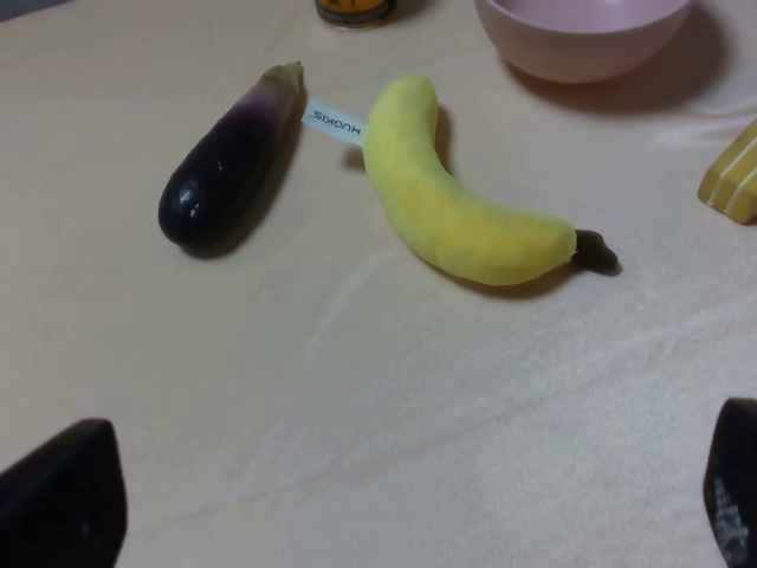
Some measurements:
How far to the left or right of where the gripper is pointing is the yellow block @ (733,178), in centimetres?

right by 19.7 centimetres

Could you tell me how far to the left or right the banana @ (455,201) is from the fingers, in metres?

right by 0.037 metres

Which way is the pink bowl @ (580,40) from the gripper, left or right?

right

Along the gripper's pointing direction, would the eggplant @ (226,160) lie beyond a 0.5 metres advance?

nope

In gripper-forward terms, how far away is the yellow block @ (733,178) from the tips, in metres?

0.302 metres

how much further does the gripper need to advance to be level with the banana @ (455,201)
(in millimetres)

281 millimetres

